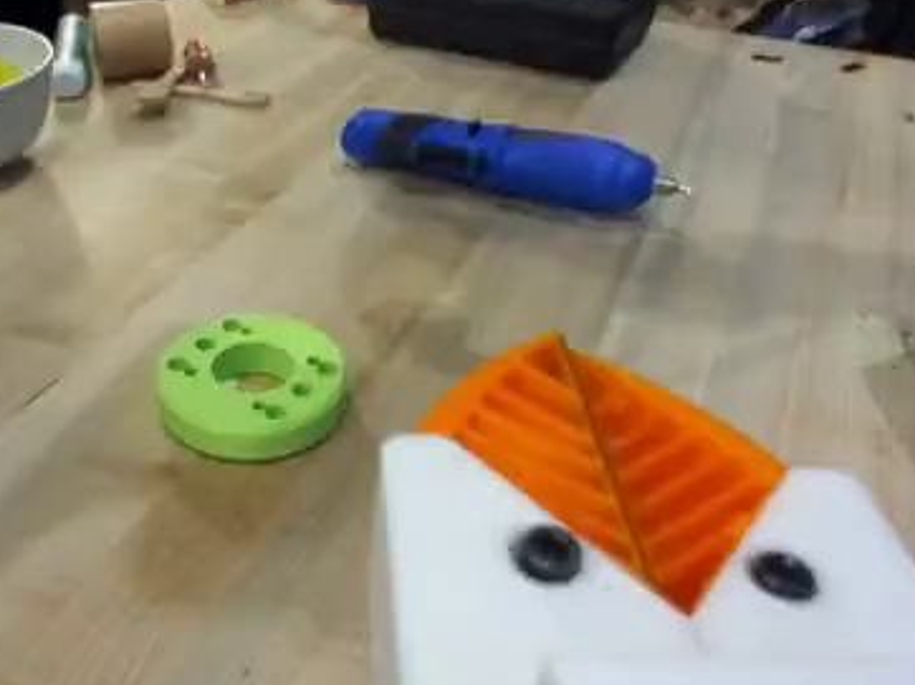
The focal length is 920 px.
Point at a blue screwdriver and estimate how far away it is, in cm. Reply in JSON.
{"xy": [552, 168], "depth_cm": 57.1}
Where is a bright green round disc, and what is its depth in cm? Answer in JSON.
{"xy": [254, 367], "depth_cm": 44.5}
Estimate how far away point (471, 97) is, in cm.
74.7
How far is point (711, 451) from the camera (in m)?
0.135
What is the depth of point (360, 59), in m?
0.816
